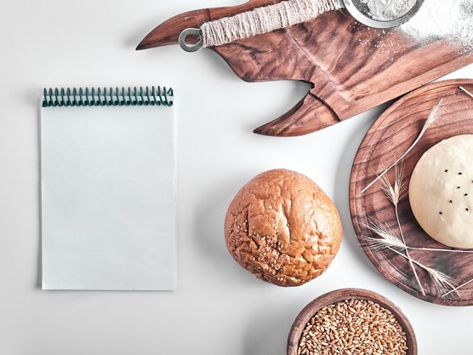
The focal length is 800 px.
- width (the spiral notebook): 14 centimeters
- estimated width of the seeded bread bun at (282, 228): 11 centimeters
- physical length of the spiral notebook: 21 centimeters
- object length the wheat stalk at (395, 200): 13 centimeters
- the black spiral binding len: 13 centimeters
